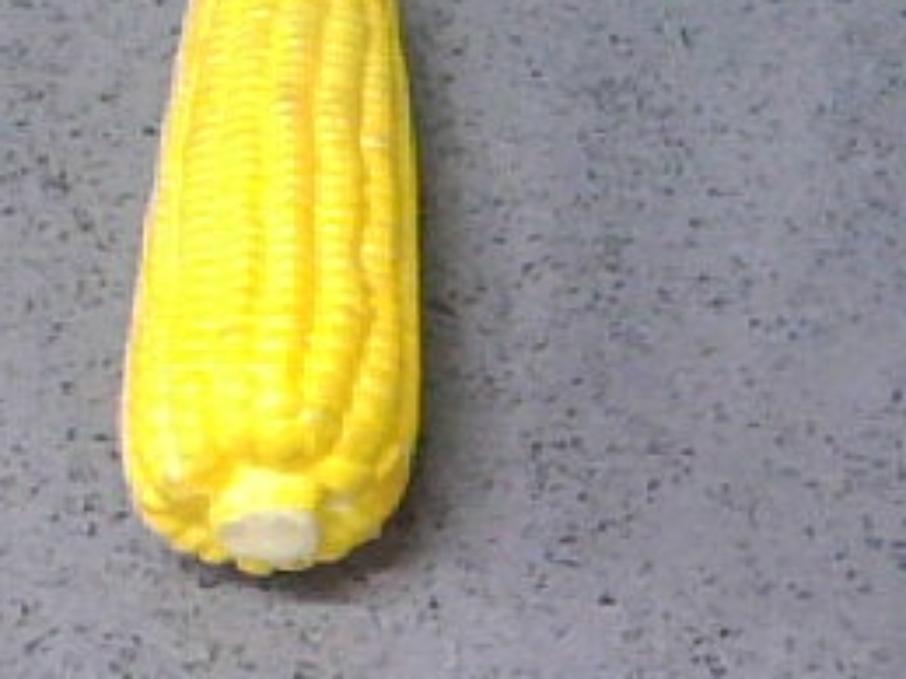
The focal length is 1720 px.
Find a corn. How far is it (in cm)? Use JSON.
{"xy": [267, 428], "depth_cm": 27.1}
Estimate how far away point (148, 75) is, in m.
0.380
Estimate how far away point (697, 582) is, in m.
0.303
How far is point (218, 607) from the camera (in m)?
0.302
